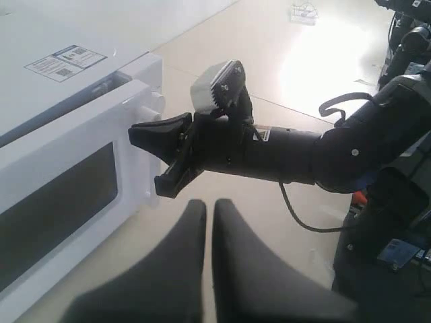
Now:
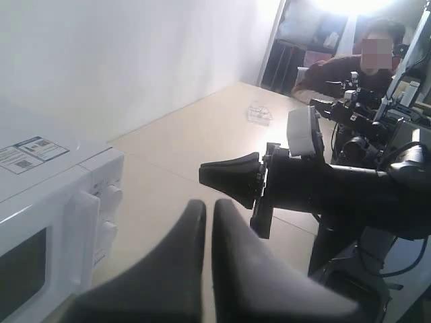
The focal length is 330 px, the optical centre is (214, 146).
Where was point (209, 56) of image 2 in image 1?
out of view
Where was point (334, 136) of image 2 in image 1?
[391, 30]
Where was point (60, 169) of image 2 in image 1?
[101, 75]
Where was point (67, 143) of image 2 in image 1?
[104, 50]
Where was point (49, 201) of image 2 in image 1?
[95, 107]
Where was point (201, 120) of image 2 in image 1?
[239, 25]
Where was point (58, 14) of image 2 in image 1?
out of view
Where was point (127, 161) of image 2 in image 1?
[166, 74]
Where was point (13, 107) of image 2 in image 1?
[44, 18]
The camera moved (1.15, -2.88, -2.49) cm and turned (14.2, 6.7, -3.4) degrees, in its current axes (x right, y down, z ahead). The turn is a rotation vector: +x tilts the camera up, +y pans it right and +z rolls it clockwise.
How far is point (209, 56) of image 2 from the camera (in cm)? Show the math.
In image 1: out of view, so can't triangulate
Depth ~ 151.3 cm
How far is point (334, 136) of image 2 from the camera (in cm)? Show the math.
In image 1: (391, 30)
Lens distortion: small
With the camera's turn undone = (391, 30) rotated by (-14.2, -6.7, 3.4) degrees = (340, 128)
Shift in y = 128 - 136 = -8 px, too small to triangulate
Depth ~ 137.6 cm
